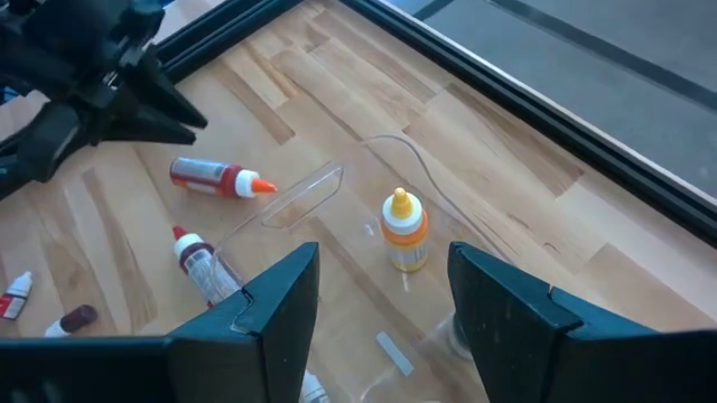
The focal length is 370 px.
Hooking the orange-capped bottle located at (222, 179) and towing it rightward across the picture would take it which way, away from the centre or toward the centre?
toward the centre

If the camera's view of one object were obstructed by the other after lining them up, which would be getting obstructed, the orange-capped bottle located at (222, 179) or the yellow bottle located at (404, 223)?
the orange-capped bottle

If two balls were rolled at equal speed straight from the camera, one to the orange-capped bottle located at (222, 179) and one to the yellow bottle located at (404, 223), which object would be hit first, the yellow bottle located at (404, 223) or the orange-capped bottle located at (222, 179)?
the yellow bottle

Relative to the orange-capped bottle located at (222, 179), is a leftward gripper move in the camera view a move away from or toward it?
toward

